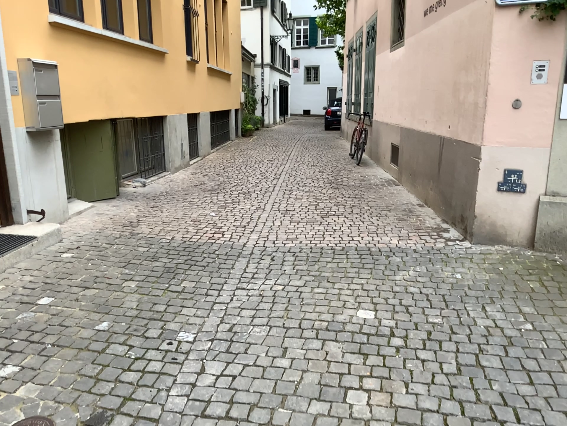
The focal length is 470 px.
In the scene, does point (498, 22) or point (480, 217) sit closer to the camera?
point (498, 22)

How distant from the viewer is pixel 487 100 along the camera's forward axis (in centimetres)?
411

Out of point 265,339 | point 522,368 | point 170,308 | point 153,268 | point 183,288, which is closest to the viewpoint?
point 522,368

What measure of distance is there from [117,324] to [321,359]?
1.30m

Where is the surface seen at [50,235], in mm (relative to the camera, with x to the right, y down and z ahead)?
(-2171, 209, 4477)

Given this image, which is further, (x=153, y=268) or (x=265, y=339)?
(x=153, y=268)

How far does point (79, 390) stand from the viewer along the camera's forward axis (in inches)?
89.6

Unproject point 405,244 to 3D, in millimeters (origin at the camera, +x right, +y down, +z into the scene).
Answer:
(1209, 294, 4488)

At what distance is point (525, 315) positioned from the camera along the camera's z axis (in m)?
2.98

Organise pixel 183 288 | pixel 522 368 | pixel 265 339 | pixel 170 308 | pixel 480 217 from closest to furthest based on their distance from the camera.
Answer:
1. pixel 522 368
2. pixel 265 339
3. pixel 170 308
4. pixel 183 288
5. pixel 480 217

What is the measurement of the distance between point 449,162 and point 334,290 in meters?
2.28

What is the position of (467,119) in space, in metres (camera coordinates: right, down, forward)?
(1.80, -0.89, 4.48)

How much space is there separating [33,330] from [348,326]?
1.89 m

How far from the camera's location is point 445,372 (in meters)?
2.41

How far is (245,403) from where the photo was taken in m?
2.21

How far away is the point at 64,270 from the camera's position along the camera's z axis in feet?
12.2

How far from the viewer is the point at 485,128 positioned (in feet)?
13.7

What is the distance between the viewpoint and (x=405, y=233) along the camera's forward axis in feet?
15.8

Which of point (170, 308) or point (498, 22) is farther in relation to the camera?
point (498, 22)

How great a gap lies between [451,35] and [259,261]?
301cm

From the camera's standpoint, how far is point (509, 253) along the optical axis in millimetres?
4109

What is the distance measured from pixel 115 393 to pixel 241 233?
281 centimetres

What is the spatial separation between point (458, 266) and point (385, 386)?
1.87 metres
